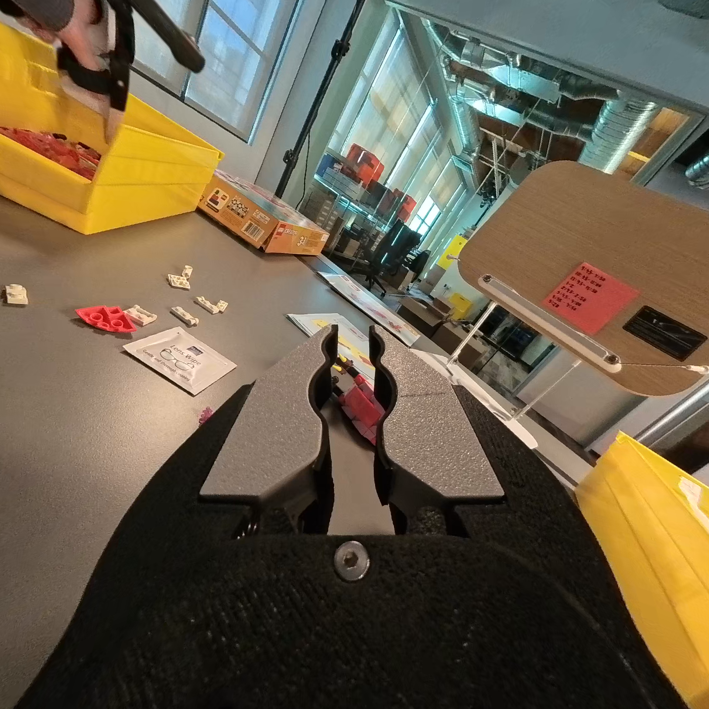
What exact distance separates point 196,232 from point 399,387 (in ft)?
1.479

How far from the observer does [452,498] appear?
64mm

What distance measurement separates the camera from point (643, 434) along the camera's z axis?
128.35 inches

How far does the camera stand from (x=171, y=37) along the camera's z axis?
365mm

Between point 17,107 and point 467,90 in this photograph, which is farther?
point 467,90

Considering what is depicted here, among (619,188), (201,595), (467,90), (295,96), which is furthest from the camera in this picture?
(467,90)

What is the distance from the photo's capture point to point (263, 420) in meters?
0.083

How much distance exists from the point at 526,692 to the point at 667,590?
29.5cm

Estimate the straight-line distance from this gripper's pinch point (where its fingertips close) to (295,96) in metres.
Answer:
3.952

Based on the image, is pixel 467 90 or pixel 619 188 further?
pixel 467 90

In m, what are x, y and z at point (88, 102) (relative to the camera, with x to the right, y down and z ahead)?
(-0.335, -0.317, 0.375)

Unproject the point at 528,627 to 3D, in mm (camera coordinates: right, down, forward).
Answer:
(25, 39, 43)

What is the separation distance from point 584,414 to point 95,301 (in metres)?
4.449

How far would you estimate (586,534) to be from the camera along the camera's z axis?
0.057m

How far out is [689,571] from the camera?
206 millimetres

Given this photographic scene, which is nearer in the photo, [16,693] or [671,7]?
[16,693]

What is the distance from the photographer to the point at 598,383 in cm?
340.2

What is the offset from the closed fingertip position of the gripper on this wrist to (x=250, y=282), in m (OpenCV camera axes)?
(-0.136, -0.081, 0.237)

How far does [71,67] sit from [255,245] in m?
0.266

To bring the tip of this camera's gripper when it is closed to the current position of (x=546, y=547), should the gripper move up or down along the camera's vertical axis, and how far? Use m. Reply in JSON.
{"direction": "down", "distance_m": 0.049}

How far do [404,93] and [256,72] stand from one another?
99.85 inches

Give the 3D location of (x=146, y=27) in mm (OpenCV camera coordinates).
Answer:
(-1488, -2336, 2123)

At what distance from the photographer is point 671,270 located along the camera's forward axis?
0.380m

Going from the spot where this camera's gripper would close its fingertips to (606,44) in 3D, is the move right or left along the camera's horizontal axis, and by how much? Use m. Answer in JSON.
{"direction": "right", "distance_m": 1.730}

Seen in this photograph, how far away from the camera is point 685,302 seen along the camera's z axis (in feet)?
1.205

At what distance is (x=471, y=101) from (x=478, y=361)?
363.2 centimetres

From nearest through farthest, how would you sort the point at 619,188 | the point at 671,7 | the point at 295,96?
the point at 619,188 < the point at 671,7 < the point at 295,96
